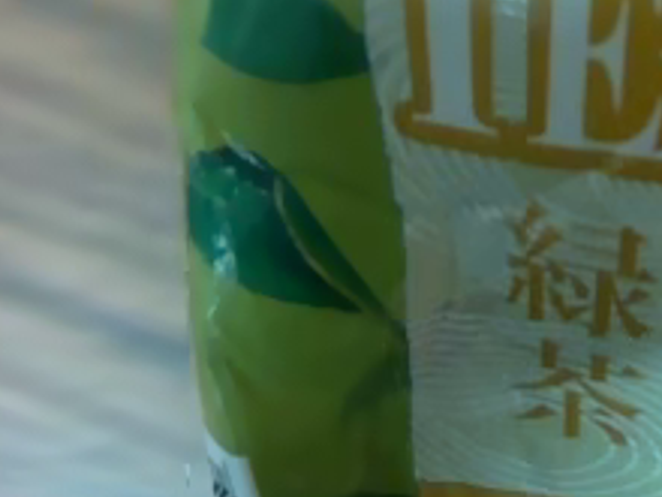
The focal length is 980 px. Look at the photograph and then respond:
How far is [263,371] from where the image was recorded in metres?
0.075

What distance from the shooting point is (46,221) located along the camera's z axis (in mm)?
110

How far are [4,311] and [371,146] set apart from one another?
0.061m

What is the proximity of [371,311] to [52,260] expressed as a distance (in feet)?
0.168

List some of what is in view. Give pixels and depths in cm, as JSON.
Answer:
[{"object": "green tea pack", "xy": [606, 146], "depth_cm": 6.0}]

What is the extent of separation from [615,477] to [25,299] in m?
0.070

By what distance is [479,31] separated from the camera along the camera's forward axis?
2.38 inches

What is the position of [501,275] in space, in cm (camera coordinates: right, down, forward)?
(1.2, 0.2, 6.5)

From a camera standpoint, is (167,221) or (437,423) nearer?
(437,423)

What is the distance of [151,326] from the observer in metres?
0.112

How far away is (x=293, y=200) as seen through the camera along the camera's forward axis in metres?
0.070

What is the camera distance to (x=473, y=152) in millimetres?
63

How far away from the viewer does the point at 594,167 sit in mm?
60

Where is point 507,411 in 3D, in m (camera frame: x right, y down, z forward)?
(0.012, 0.011, 0.067)

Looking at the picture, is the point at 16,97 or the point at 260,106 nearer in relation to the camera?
the point at 260,106

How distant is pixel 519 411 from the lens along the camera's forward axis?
6.7 cm

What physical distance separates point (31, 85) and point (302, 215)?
0.153 feet

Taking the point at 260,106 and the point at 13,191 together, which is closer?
the point at 260,106
